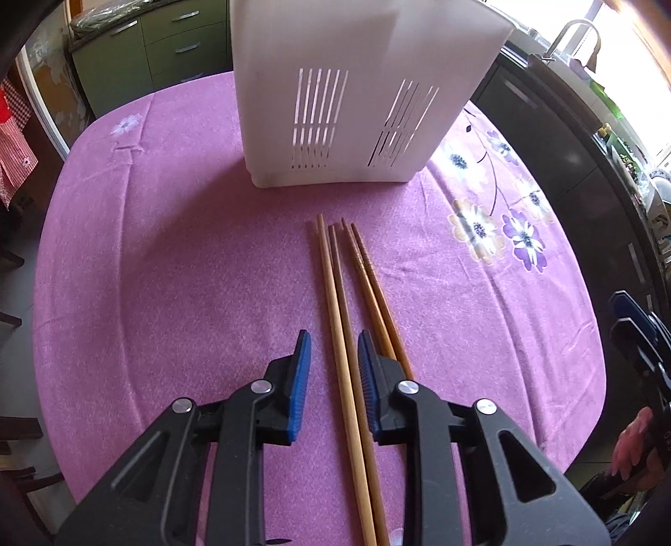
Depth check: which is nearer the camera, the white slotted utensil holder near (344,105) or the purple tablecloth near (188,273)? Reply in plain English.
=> That's the white slotted utensil holder.
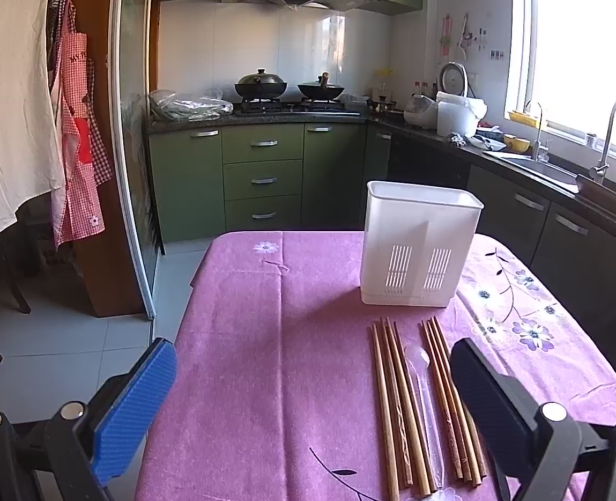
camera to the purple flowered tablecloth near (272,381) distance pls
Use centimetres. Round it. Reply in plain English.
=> The camera is 33 centimeters from the purple flowered tablecloth near (272,381).
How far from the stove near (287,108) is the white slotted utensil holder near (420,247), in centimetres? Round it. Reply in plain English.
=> Roughly 176 centimeters in a straight line.
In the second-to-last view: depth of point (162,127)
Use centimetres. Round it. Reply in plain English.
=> Depth: 19 centimeters.
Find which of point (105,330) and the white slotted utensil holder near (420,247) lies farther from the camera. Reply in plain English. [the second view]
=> Point (105,330), it's more distant.
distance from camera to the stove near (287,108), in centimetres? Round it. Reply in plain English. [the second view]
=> 190 centimeters from the camera.
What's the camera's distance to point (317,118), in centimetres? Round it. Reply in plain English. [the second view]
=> 180 centimeters.
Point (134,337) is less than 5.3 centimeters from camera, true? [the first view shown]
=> No
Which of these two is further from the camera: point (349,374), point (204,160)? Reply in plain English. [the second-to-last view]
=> Point (204,160), by depth.
